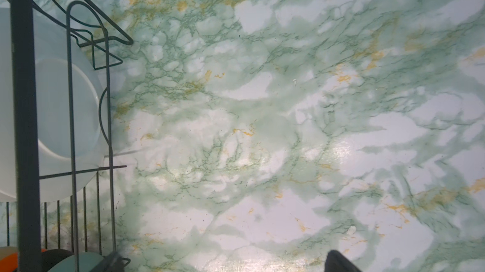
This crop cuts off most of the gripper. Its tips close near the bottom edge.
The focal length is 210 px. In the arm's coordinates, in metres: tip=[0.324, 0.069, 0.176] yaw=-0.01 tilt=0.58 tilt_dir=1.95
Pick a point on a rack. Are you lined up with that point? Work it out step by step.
Rack: at (24, 155)
Going straight down, the gripper lands at: (252, 200)
Offset right in the picture ≈ -0.126 m
Offset up in the picture ≈ 0.047 m
Picture right, in the arm's axes = (cos(yaw), sin(yaw)) = (cos(-0.01), sin(-0.01)) = (1.000, -0.010)
Picture up, in the arm's axes = (-sin(yaw), cos(yaw)) = (0.010, 1.000)
Move = offset right · picture right + offset up · picture up = -0.126 · (1.000, -0.010) + 0.047 · (0.010, 1.000) = (-0.126, 0.048) m
Goal = tip + move = (0.324, 0.069) + (-0.126, 0.048) = (0.198, 0.117) m
Distance to move = √((-0.126)² + 0.048²) = 0.135 m
Lined up (within 0.02 m)? 0.135 ≥ 0.02, so no
